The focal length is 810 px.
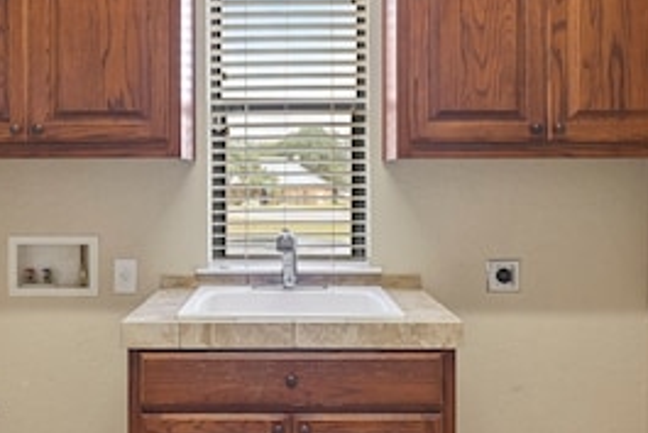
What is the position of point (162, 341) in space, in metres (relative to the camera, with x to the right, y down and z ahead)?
(-0.43, 0.33, 2.14)

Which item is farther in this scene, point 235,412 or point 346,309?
point 346,309

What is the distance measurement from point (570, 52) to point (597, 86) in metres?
0.13

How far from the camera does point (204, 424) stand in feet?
7.06

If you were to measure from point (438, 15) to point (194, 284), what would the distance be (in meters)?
1.22

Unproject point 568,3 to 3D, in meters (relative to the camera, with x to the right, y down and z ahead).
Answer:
(0.74, -0.65, 2.46)

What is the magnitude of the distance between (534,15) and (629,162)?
0.72 meters

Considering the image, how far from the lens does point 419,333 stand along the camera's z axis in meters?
2.17

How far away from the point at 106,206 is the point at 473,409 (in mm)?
1467

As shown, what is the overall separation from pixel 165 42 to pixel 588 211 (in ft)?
5.10

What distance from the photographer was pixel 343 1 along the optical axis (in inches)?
111

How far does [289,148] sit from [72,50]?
82 cm

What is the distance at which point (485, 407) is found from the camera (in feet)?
9.53

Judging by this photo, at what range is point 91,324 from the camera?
282 cm

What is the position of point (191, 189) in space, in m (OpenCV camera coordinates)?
(-0.47, -0.10, 2.82)

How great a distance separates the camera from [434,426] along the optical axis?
218 cm

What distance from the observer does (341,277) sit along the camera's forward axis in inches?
111

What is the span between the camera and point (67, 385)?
283 centimetres

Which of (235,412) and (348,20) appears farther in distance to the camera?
(348,20)

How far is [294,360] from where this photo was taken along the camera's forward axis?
217 cm

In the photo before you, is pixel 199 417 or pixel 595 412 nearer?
pixel 199 417
